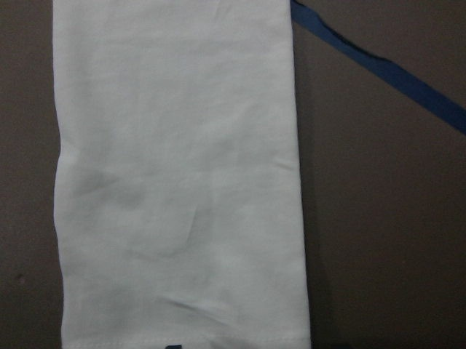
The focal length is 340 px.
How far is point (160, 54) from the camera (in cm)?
17.4
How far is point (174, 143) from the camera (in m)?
0.166
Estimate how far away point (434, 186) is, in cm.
15.0
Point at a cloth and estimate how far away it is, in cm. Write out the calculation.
Pixel: (178, 214)
Endpoints: (57, 175), (299, 173)
Size in the image = sqrt((299 - 57)^2 + (175 - 173)^2) = 242 px
Physical size ≈ 12.1 cm
Distance from the camera = focal length * physical size / size in the image = 340 * 12.1 / 242 = 17.0 cm
